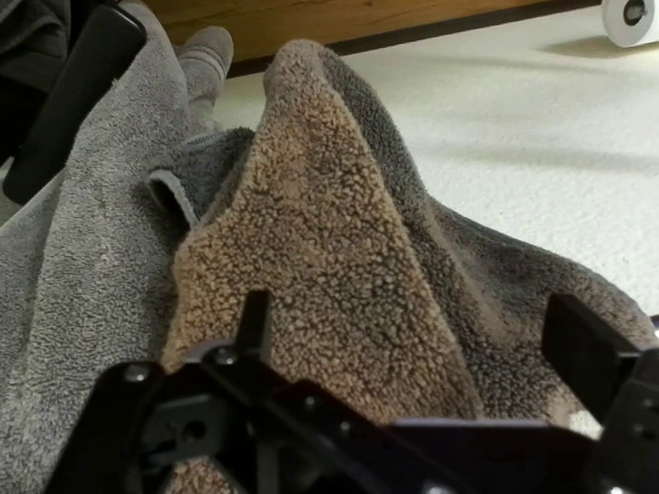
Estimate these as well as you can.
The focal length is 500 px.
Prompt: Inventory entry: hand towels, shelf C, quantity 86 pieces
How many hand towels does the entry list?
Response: 86 pieces

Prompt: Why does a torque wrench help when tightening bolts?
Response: It lets you tighten a bolt to a set torque so it is neither too loose nor too tight.

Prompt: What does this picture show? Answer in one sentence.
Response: It shows a close view of a brown towel and a grey towel on a pale surface, with parts of a black gripper at the bottom.

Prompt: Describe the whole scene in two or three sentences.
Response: A brown, fuzzy towel is bunched up into a peak in front of a black gripper, with a grey towel lying to its left. They rest on a pale surface with a wooden edge or panel along the back. A black object sits at the upper left, and part of a white roll-shaped object shows at the top right.

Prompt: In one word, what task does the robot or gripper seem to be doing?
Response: Folding

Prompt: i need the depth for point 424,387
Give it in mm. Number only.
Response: 174

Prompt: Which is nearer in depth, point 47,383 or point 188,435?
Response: point 188,435

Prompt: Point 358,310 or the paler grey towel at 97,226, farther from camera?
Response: paler grey towel at 97,226

